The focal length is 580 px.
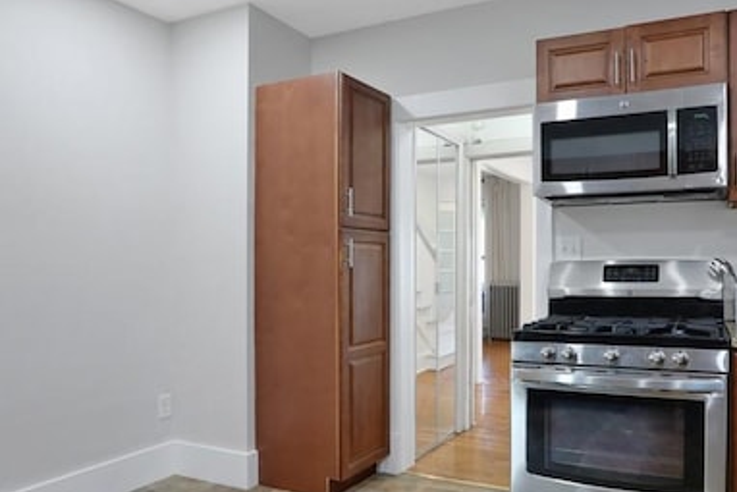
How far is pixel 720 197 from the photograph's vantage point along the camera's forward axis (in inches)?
90.3

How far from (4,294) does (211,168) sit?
1144mm

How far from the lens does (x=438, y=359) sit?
3876 mm

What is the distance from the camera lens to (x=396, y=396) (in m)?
3.35

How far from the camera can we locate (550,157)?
2.52 metres

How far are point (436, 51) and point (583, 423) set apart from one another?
7.16 feet

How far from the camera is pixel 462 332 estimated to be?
13.0 ft

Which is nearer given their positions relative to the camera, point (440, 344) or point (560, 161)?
point (560, 161)

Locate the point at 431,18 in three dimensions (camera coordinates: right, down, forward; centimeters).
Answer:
(37, -128, 333)

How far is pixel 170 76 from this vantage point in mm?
3614

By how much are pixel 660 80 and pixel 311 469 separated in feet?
8.24

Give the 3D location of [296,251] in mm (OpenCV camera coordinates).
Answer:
(-362, 36, 3148)

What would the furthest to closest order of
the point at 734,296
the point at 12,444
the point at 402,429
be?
the point at 402,429 → the point at 12,444 → the point at 734,296

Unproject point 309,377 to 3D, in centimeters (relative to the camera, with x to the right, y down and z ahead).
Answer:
(-29, 69, 307)

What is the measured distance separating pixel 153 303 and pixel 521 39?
2514mm

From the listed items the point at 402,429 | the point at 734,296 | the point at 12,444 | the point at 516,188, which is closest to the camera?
the point at 734,296

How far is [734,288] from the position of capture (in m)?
2.38

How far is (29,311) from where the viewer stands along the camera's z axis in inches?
115

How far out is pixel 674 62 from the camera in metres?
2.30

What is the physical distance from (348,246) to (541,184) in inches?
41.4

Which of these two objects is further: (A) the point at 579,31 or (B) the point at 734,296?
(A) the point at 579,31

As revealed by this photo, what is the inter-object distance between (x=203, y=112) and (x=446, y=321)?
2.03 meters
